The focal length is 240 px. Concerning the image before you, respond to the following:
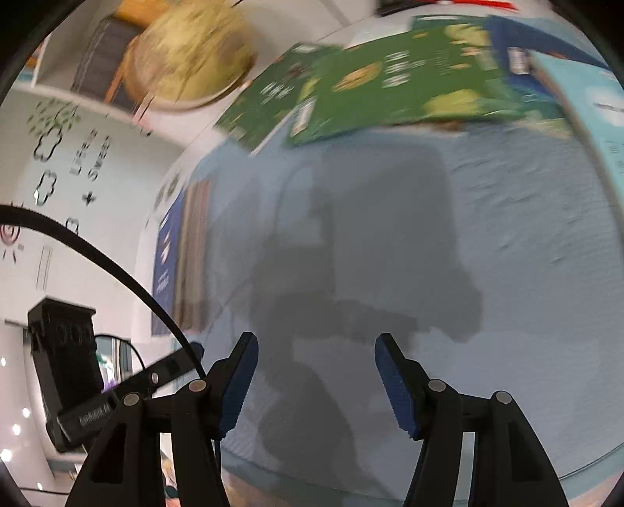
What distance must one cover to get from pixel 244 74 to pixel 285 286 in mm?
379

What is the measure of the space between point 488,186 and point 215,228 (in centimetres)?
29.5

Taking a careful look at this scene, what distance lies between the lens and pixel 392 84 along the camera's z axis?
166 mm

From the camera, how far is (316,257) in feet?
0.599

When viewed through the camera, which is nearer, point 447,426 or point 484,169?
point 447,426

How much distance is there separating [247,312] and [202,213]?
0.633 feet

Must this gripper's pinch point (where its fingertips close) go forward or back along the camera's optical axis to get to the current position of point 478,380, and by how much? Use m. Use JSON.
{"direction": "back", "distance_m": 0.028}

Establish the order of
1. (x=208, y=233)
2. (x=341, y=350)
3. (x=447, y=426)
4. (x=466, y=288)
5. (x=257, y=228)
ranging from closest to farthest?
(x=447, y=426)
(x=466, y=288)
(x=341, y=350)
(x=257, y=228)
(x=208, y=233)

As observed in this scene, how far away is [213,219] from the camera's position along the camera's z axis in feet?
0.973

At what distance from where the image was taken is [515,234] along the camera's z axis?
103 mm

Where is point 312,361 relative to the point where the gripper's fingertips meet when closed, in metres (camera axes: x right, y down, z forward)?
(-0.002, 0.027, 0.038)

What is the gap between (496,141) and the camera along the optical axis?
0.364ft

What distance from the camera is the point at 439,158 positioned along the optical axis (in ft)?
0.448

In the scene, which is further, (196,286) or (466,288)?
(196,286)

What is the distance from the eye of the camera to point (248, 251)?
0.236 m

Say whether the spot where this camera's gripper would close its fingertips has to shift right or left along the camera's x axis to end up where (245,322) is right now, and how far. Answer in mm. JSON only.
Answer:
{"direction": "left", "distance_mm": 66}

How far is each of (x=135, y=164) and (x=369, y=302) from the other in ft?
6.490

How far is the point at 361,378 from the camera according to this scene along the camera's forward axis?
14.3 cm

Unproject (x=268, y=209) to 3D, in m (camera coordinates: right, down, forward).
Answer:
(-0.045, -0.065, 0.230)

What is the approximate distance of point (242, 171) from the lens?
0.913 feet

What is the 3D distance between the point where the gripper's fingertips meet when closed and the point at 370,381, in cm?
4.8

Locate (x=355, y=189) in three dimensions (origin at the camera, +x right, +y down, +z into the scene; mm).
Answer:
(32, -65, 173)

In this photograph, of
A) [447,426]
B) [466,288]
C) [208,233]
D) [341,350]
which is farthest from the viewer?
[208,233]

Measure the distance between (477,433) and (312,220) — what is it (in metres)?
0.180

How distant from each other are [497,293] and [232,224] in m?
0.262

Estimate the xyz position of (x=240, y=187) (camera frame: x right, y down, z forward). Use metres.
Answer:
(-0.091, -0.108, 0.273)

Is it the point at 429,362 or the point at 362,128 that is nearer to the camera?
the point at 429,362
